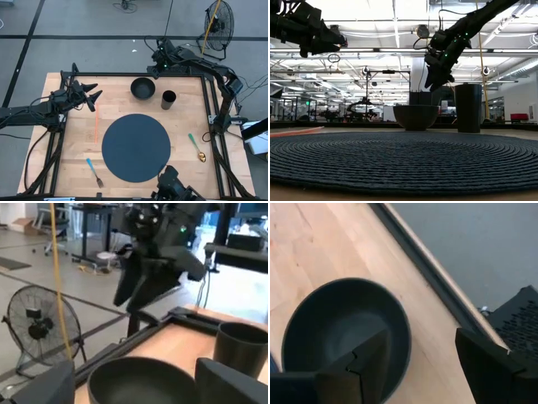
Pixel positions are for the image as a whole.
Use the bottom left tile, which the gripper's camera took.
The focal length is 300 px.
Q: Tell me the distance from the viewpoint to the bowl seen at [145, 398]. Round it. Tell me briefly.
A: The bowl seen at [145, 398] lies at roughly 17in from the camera.
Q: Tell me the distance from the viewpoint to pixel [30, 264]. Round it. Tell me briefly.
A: Pixel [30, 264] lies at roughly 183in from the camera.
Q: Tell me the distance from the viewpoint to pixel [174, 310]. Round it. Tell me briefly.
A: Pixel [174, 310] lies at roughly 33in from the camera.
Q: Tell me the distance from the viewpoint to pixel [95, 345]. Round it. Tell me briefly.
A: Pixel [95, 345] lies at roughly 100in from the camera.
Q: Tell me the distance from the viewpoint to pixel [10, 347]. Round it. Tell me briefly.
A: Pixel [10, 347] lies at roughly 89in from the camera.
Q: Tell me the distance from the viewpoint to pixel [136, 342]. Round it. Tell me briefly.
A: Pixel [136, 342] lies at roughly 26in from the camera.
